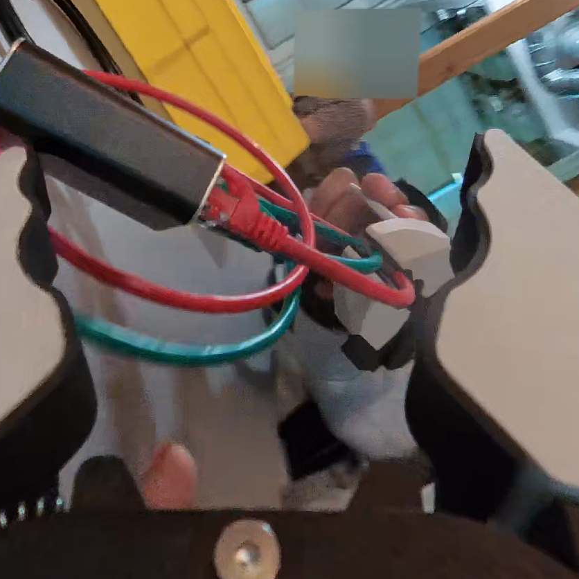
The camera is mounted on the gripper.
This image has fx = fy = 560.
1. distance camera point column 492, row 23
Measure in inches. Digits only.
108.7
2. If you measured straight from point column 492, row 23 to point column 330, row 438 with a ruler, what would you get, in inches? Digits only.
113.6
3. Point column 219, row 469 — depth, in inches? Digits only.
11.1
4. Which has the larger distance to the camera, point column 413, row 455 or point column 516, row 316?
point column 413, row 455
